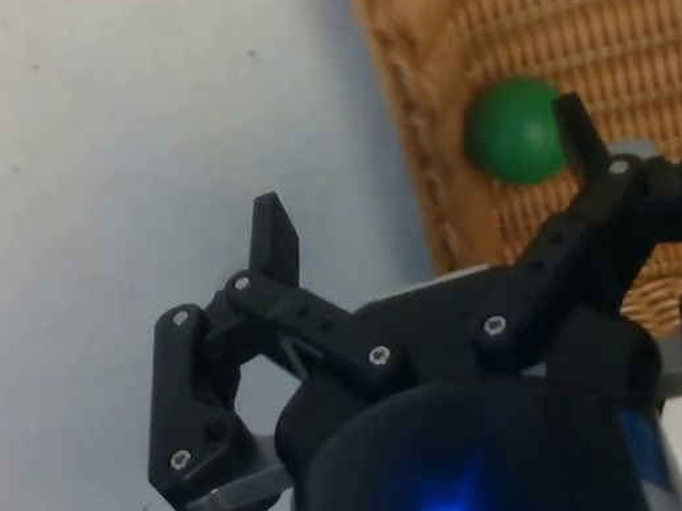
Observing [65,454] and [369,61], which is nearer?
[369,61]

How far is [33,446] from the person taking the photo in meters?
0.485

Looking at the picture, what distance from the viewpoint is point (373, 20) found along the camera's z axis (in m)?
0.285

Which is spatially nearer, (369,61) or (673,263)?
(369,61)

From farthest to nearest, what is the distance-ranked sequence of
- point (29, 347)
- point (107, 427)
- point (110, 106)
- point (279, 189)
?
point (107, 427) → point (29, 347) → point (279, 189) → point (110, 106)

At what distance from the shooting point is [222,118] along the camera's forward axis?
1.205 ft

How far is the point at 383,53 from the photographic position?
0.955 feet

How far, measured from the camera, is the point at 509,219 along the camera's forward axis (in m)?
0.390

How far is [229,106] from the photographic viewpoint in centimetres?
36.5

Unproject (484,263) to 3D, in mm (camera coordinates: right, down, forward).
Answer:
(66, 4, 370)

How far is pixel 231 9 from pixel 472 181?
0.414 ft

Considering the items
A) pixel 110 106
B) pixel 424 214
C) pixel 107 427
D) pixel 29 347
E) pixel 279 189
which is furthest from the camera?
pixel 107 427

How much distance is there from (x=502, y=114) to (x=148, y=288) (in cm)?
20.3

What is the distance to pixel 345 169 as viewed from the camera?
1.259ft

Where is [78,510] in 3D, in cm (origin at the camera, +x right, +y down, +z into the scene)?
(-17.0, 16.6, 51.8)

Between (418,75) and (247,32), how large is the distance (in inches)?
3.40

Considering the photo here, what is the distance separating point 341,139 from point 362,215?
0.043m

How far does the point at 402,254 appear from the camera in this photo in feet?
1.353

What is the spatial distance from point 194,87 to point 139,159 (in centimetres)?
4.6

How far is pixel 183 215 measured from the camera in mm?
396

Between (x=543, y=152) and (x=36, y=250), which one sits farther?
(x=36, y=250)

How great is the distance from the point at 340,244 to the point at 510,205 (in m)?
0.086

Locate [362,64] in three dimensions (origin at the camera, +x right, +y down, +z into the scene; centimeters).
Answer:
(0.9, -8.4, 35.5)
